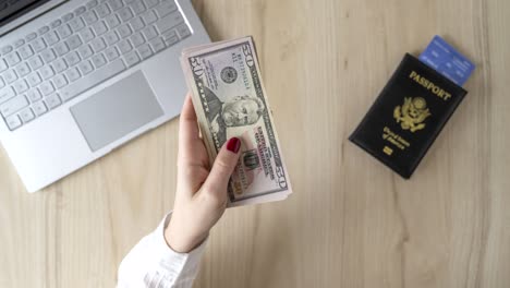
Input: Depth of the navy blue passport from the viewer (centimetres)?
Output: 95.1
Input: distance camera the 50 dollar bill at 238,118
[centimetres]
Output: 89.3
Input: Is the laptop trackpad at less than 200 cm from the camera?
Output: yep
Input: Where along the depth axis is the laptop key at 92,80, counting from the camera (centimetres)?
Output: 95.5
Input: camera to point 90,64 distance pls
[centimetres]
Output: 95.6
Input: At what distance from the camera does point 339,46 appear (centimetres)?
Output: 97.2
Input: Guess how far point 74,78 is from the lens. [centimetres]
Output: 95.3
